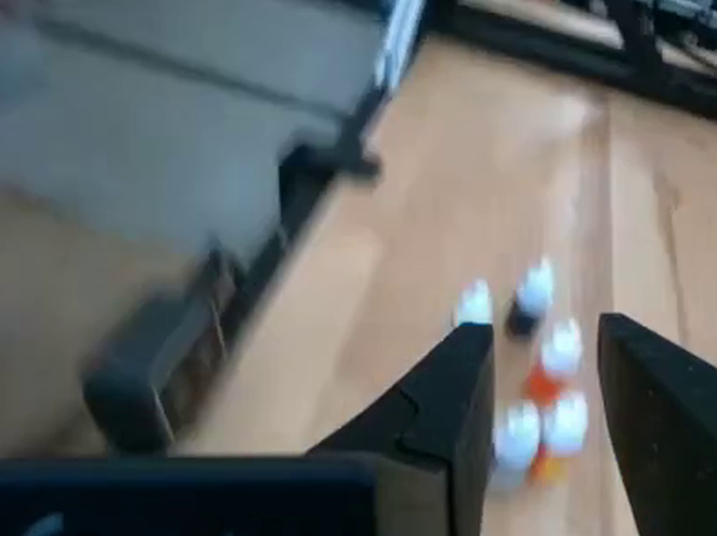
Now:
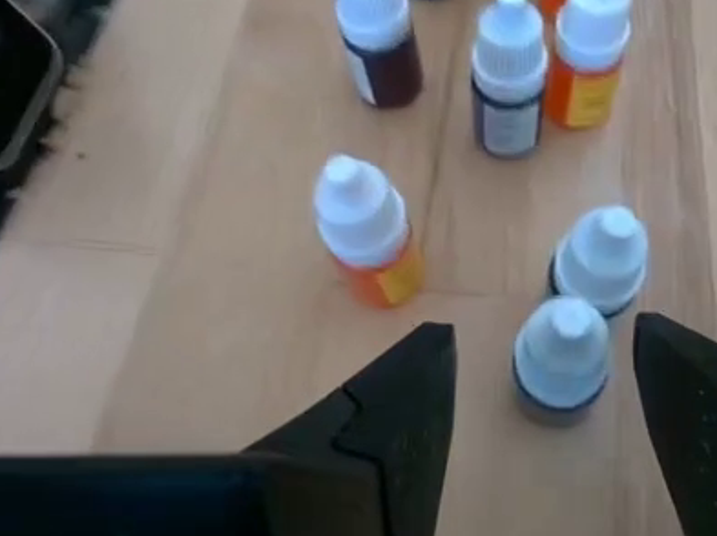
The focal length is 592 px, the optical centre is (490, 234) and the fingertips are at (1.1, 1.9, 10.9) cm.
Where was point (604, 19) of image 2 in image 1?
[573, 424]
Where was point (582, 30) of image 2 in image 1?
[559, 429]
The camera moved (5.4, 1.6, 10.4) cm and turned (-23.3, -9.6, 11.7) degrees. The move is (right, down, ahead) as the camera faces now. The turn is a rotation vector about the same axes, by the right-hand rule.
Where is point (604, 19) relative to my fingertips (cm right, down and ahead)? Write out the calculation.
In image 1: (573, 424)
Lens distortion: small
With the camera's turn undone = (573, 424) rotated by (23.3, 9.6, -11.7) degrees = (686, 150)
Shift in y = 150 - 19 = 131 px
Pixels from centre = 150 - 234 = -84 px
Depth = (focal length * move down - pixels from centre * move ahead) / shift = (592 * 1.6 - (-84) * 10.4) / 131 = (947.2 - (-873.6)) / 131 = 1820.8 / 131 = 13.9 cm
Right of the camera = (x - centre x) * depth / focal length = (604 - 490) * 13.9 / 592 = 2.7 cm
Down from the camera = (y - centre y) * depth / focal length = (19 - 234) * 13.9 / 592 = -5.0 cm
Offset = (right, down, depth) - fingertips = (2.7, -5.0, 13.9) - (1.1, 1.9, 10.9) = (1.6, -6.9, 3.0) cm
Between the fingers? no
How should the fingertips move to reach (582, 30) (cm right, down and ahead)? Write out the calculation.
In image 1: (559, 429)
Lens distortion: small
With the camera's turn undone = (559, 429) rotated by (23.3, 9.6, -11.7) degrees = (672, 157)
Shift in y = 157 - 30 = 127 px
Pixels from centre = 157 - 234 = -77 px
Depth = (focal length * move down - pixels from centre * move ahead) / shift = (592 * 1.6 - (-77) * 10.4) / 127 = (947.2 - (-800.8)) / 127 = 1748 / 127 = 13.8 cm
Right of the camera = (x - centre x) * depth / focal length = (582 - 490) * 13.8 / 592 = 2.1 cm
Down from the camera = (y - centre y) * depth / focal length = (30 - 234) * 13.8 / 592 = -4.8 cm
Offset = (right, down, depth) - fingertips = (2.1, -4.8, 13.8) - (1.1, 1.9, 10.9) = (1.0, -6.7, 2.9) cm
Between the fingers? no
